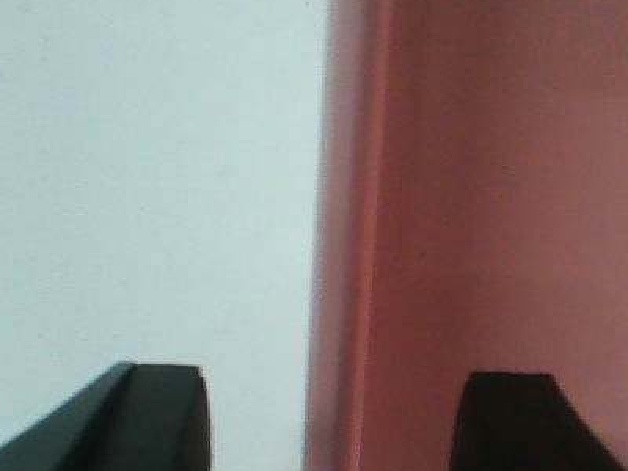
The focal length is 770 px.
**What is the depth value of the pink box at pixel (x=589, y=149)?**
205 millimeters

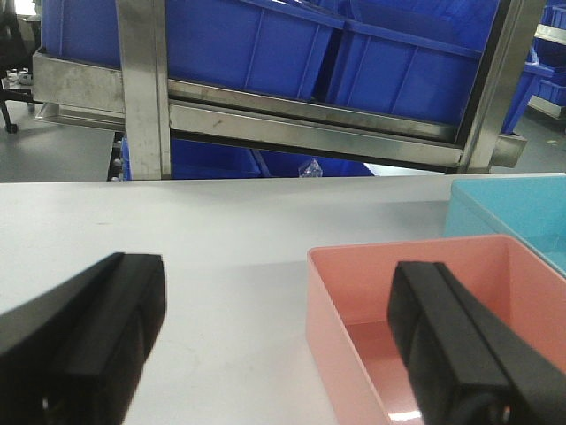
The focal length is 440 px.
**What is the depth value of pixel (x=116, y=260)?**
106 millimeters

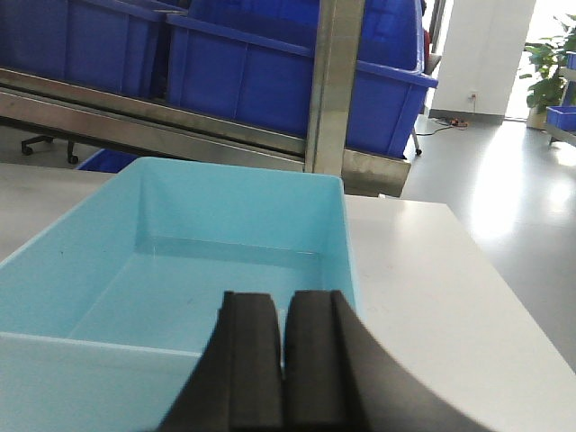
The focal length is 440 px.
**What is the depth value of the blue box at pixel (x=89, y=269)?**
406 millimeters

